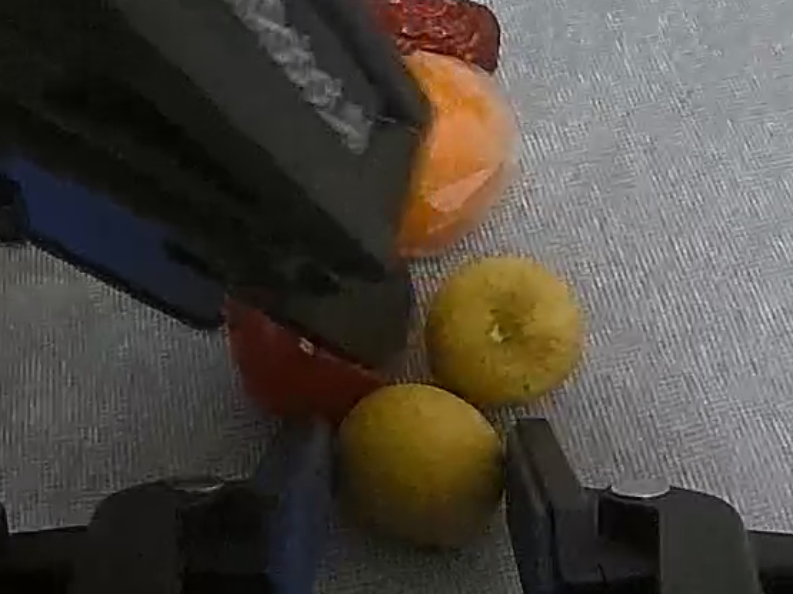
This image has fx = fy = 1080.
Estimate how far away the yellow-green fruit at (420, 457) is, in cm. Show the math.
Real size ≈ 2.3 cm
Opposite edges: (420, 384), (420, 544)
Size in pixels = 544 - 384 = 160 px
Depth = focal length × real size / size in pixels = 1080 × 2.3 / 160 = 15.5 cm
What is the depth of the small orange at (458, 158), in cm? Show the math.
Real size ≈ 3.4 cm
Opposite edges: (455, 242), (463, 62)
Size in pixels = √((463 - 455)² + (242 - 62)²) = 180 px
Depth = focal length × real size / size in pixels = 1080 × 3.4 / 180 = 20.4 cm
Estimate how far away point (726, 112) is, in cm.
22.9
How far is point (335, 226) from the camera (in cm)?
9.4
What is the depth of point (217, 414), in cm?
19.3
